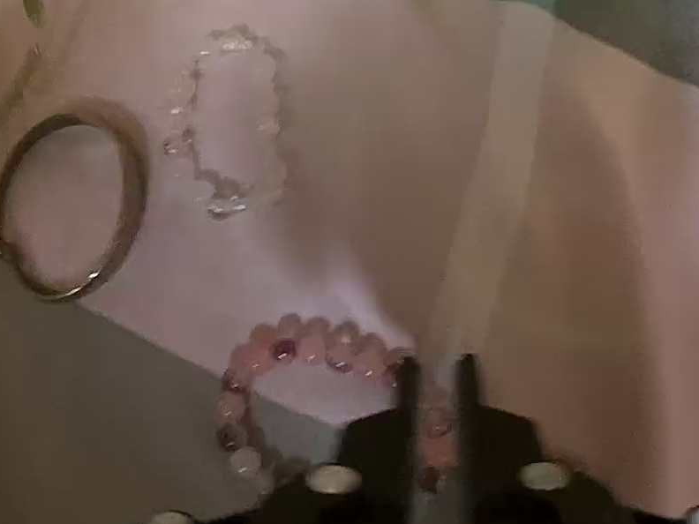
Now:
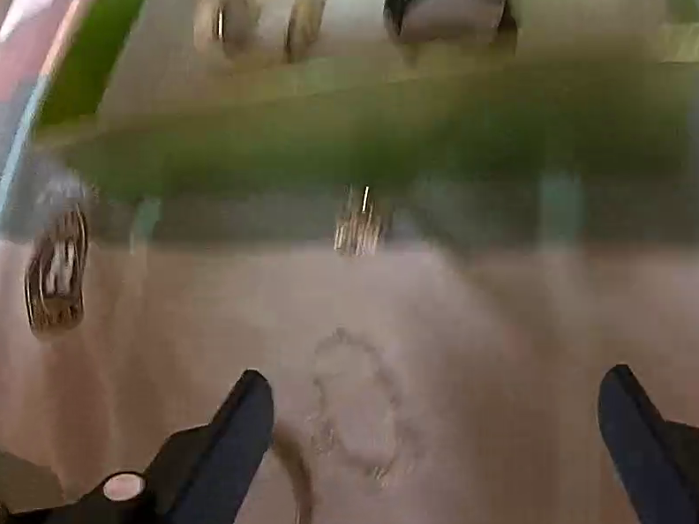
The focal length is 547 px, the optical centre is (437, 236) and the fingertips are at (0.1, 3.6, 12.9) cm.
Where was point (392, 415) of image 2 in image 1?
[272, 133]
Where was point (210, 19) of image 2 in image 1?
out of view
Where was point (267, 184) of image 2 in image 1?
out of view
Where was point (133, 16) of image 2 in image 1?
out of view
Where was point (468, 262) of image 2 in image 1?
out of view
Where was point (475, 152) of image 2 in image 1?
out of view
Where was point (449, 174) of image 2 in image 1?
out of view
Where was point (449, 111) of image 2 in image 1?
out of view
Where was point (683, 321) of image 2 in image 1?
[639, 129]
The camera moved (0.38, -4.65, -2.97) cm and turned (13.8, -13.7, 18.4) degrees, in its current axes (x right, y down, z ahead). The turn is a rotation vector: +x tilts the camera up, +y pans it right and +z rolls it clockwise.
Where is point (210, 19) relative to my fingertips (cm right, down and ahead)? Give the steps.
Same point in image 1: out of view, so can't triangulate
Estimated depth ≈ 23.6 cm
Right of the camera ≈ -11.1 cm
Down from the camera ≈ -10.6 cm
Offset = (right, down, depth) − fingertips = (-11.1, -10.6, 23.6) − (0.1, 3.6, 12.9) = (-11.2, -14.2, 10.7) cm
If I closed now, would that point be between the fingertips? no
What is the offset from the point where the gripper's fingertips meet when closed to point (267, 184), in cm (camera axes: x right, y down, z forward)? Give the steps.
Same point in image 1: out of view, so can't triangulate
Estimated depth ≈ 22.2 cm
Right of the camera ≈ -7.2 cm
Down from the camera ≈ -2.2 cm
Offset = (right, down, depth) − fingertips = (-7.2, -2.2, 22.2) − (0.1, 3.6, 12.9) = (-7.3, -5.8, 9.3) cm
If I closed now, would that point be between the fingertips? no
